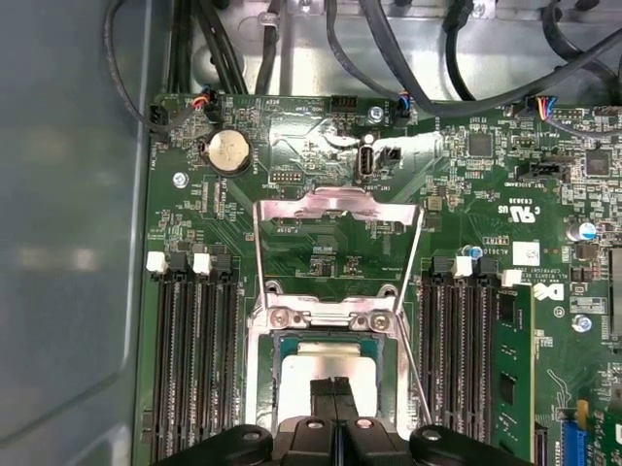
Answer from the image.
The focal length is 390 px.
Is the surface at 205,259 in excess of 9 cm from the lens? yep
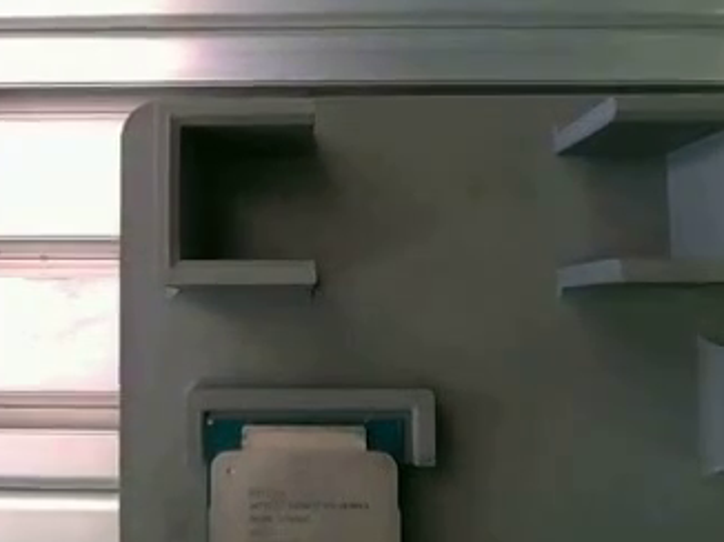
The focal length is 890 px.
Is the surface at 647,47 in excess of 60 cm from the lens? nope
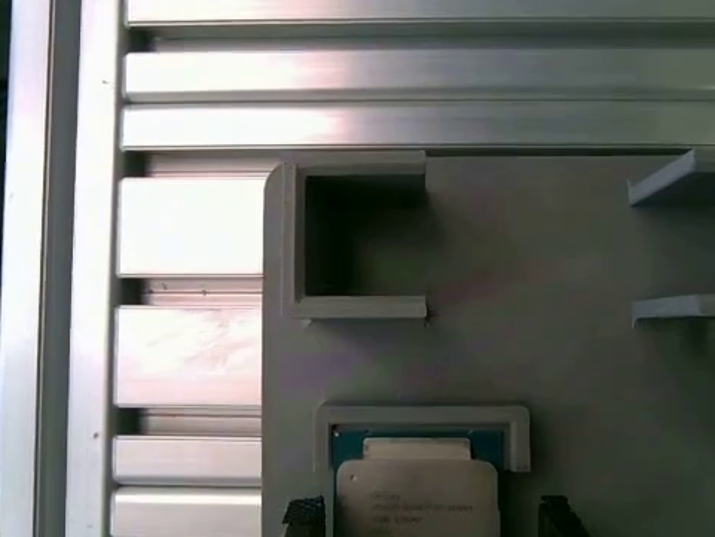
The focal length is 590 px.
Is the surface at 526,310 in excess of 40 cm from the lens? nope
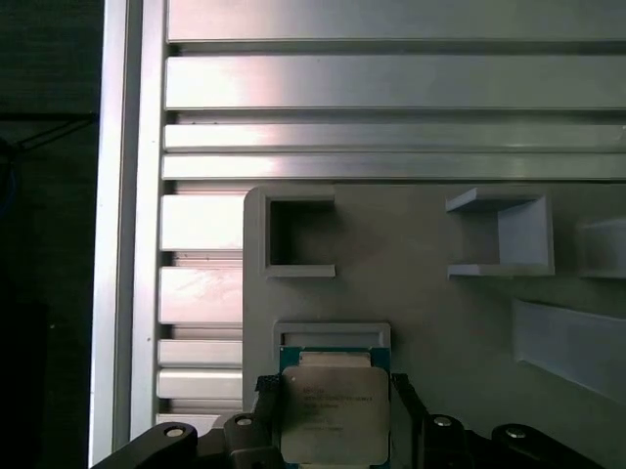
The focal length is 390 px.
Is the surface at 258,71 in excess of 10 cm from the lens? yep
